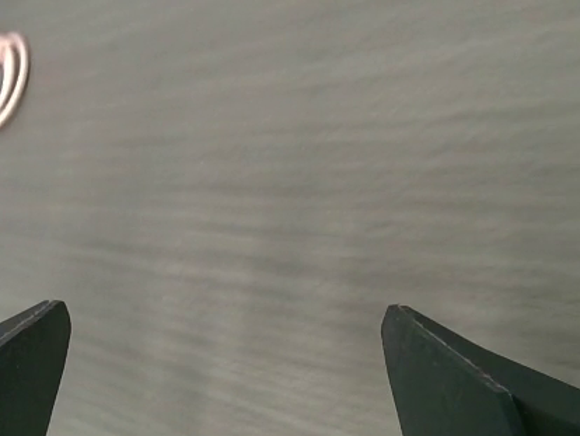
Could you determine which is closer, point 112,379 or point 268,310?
point 268,310

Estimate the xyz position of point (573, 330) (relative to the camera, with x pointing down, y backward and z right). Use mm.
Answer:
(40, -204, 101)

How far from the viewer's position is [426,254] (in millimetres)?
242

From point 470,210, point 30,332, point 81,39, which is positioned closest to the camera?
point 30,332

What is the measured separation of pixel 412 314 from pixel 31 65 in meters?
0.497

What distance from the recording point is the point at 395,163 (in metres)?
0.261

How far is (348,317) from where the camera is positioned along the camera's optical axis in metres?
0.256

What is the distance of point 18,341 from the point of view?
111 mm

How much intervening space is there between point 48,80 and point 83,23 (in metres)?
0.061

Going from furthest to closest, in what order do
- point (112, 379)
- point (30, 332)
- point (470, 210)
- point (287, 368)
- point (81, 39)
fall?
point (81, 39), point (112, 379), point (287, 368), point (470, 210), point (30, 332)

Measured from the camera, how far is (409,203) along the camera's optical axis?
25.2cm

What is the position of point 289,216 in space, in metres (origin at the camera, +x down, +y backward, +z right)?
(0.000, -0.289, -0.001)

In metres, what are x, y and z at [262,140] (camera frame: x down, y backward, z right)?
(-0.043, -0.313, -0.016)

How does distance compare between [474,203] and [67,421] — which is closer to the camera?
[474,203]

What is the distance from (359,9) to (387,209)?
111mm

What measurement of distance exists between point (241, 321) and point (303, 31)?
0.164m

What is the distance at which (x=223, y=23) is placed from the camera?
35.6 cm

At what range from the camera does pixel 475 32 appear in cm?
25.4

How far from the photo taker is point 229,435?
278 millimetres

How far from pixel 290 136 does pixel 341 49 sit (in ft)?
0.168

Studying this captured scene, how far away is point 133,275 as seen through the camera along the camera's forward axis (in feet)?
1.154

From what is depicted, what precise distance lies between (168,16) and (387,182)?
227 mm
